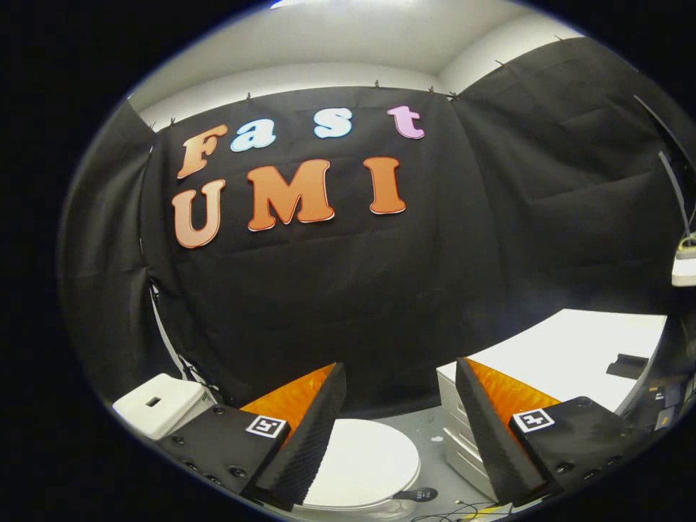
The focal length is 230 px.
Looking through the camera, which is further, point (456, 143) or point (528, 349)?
point (456, 143)

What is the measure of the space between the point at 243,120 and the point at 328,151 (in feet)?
2.013

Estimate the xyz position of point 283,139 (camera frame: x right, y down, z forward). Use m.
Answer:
(-0.376, -0.707, 1.020)

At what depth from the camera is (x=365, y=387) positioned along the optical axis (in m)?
1.166

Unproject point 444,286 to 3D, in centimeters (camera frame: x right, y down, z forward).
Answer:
(48.4, 14.6, 110.4)

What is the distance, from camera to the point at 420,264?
1080 millimetres

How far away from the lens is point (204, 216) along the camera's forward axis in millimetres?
1016

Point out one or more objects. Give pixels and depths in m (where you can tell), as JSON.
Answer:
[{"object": "white tabletop", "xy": [567, 355], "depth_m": 0.305}, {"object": "white tank", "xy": [159, 403]}, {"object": "white drawer cabinet", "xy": [457, 442]}]

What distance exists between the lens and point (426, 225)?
1067mm

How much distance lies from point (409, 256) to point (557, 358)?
0.828 metres

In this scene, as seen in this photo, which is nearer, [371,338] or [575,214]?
[575,214]

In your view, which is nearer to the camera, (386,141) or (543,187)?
(543,187)

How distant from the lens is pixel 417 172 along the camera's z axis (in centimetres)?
106.7

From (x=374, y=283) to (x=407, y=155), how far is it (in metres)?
0.768

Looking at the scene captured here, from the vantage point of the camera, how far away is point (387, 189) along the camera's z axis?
41.87 inches

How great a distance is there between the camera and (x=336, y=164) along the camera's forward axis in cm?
104.2

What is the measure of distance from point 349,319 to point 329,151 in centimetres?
95.1

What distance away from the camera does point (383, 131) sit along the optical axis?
1.048 meters
